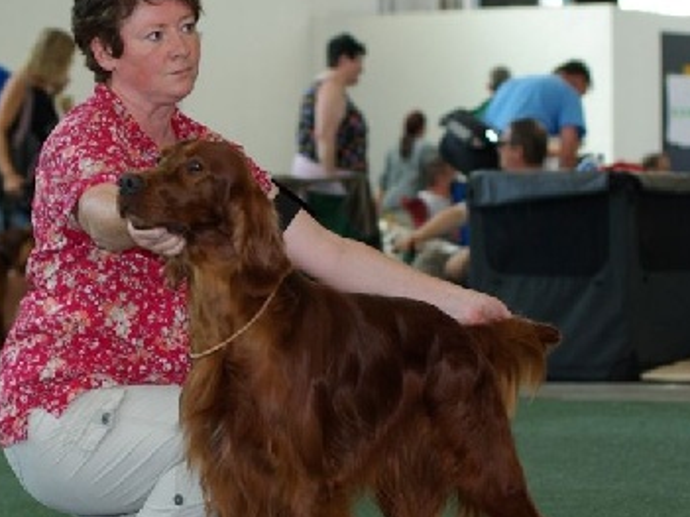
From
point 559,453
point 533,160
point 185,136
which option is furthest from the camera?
point 533,160

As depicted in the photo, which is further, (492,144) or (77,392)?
(492,144)

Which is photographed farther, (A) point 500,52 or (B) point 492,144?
(A) point 500,52

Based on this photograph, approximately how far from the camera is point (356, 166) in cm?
1130

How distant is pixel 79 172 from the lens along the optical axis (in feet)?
10.7

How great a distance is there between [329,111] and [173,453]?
25.4 feet

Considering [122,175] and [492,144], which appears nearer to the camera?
[122,175]

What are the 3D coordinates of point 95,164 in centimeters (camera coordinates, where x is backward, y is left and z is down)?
(-328, 37, -14)

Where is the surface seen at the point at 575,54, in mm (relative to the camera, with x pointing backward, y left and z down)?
(-17671, -1801, -1602)

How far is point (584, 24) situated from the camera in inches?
695

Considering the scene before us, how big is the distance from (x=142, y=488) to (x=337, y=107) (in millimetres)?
7701

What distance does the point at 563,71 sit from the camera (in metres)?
12.5

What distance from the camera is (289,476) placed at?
307 centimetres

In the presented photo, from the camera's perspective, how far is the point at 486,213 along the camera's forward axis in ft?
30.3

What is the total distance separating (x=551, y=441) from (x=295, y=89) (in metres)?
12.3

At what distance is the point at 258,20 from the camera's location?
60.8 ft

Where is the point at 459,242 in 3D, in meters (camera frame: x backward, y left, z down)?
(-10.79, -0.55, -0.08)

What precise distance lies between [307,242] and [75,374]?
44 cm

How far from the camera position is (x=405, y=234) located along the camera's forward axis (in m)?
11.2

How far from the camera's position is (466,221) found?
9.75 m

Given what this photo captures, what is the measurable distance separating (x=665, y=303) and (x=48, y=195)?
20.2ft

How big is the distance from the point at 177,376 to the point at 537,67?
47.7ft

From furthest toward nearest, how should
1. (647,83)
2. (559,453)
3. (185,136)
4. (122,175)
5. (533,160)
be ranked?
1. (647,83)
2. (533,160)
3. (559,453)
4. (185,136)
5. (122,175)
